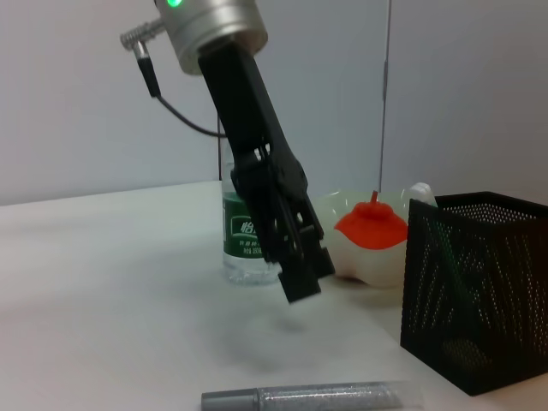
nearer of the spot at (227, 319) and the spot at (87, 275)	the spot at (227, 319)
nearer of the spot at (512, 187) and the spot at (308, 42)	the spot at (512, 187)
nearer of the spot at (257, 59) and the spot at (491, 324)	the spot at (491, 324)
